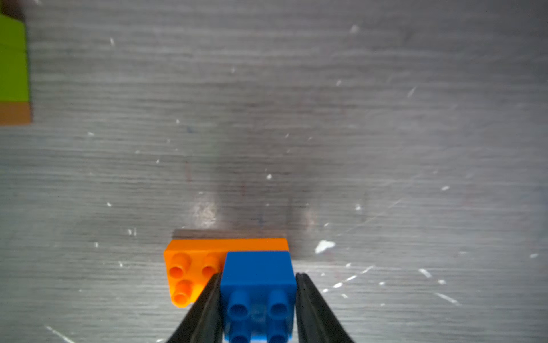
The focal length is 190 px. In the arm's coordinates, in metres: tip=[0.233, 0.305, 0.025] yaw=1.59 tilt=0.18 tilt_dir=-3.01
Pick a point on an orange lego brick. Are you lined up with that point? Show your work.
Orange lego brick: pixel (195, 257)
Going straight down, the gripper lands at: (267, 282)
Gap right in the image ≈ -0.037 m
Gap up in the image ≈ 0.009 m
Image right, in the arm's axes = (cos(yaw), sin(yaw)) = (cos(1.59), sin(1.59)) = (-0.019, 1.000)
Image up, in the arm's axes = (-sin(yaw), cos(yaw)) = (-1.000, -0.019)
Move = gap right × image right + gap up × image up = -0.037 × (-0.019, 1.000) + 0.009 × (-1.000, -0.019) = (-0.008, -0.037) m
New position = tip + move = (0.233, 0.305) + (-0.008, -0.037) = (0.225, 0.268) m
Distance to move = √((-0.008)² + (-0.037)²) = 0.038 m
Lined up (within 0.02 m)? 0.038 ≥ 0.02, so no
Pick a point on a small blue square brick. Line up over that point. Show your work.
Small blue square brick: pixel (257, 281)
Going straight down, the gripper lands at: (267, 282)
Gap right in the image ≈ -0.004 m
Gap up in the image ≈ 0.010 m
Image right, in the arm's axes = (cos(yaw), sin(yaw)) = (cos(1.59), sin(1.59)) = (-0.019, 1.000)
Image up, in the arm's axes = (-sin(yaw), cos(yaw)) = (-1.000, -0.019)
Move = gap right × image right + gap up × image up = -0.004 × (-0.019, 1.000) + 0.010 × (-1.000, -0.019) = (-0.010, -0.004) m
New position = tip + move = (0.233, 0.305) + (-0.010, -0.004) = (0.223, 0.301) m
Distance to move = √((-0.010)² + (-0.004)²) = 0.011 m
Already lined up (within 0.02 m)? 0.011 < 0.02, so yes
